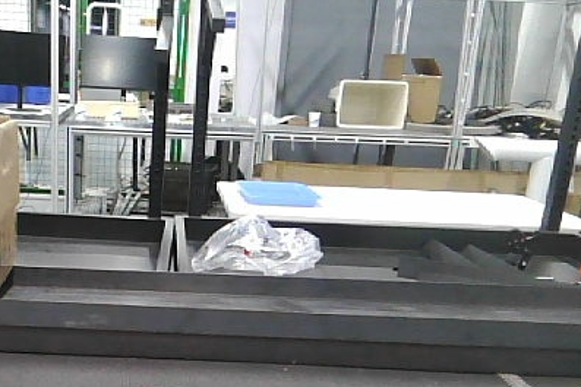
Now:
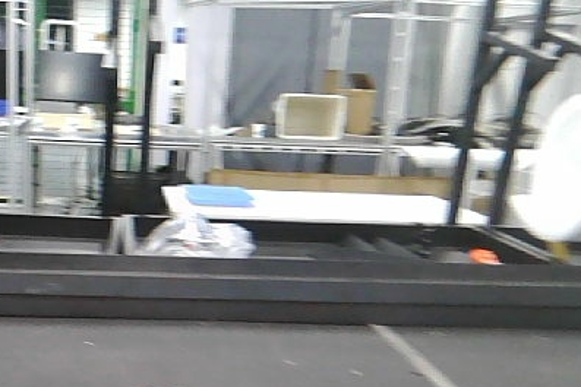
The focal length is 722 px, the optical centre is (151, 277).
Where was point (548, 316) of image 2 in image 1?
out of view
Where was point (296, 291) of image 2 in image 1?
[397, 327]
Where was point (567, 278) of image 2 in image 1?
out of view
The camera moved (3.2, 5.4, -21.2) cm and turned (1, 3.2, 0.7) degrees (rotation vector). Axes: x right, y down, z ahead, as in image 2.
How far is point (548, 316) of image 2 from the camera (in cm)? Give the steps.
Same point in image 1: out of view, so can't triangulate
Estimated depth ≈ 119.0 cm
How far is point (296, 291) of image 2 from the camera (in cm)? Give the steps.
Same point in image 1: (397, 327)
Lens distortion: small
Corrected for the turn = (397, 327) rotated by (-1, -3.2, -0.7) degrees = (354, 336)
Shift in x = 354 − 296 = 58 px
Pixels from centre = 354 − 151 = 203 px
Depth = (focal length × move right − pixels from centre × move ahead) / shift = (722 × 3.2 − 203 × (-21.2)) / 58 = (2310.4 − (-4303.6)) / 58 = 6614 / 58 = 114.0 cm
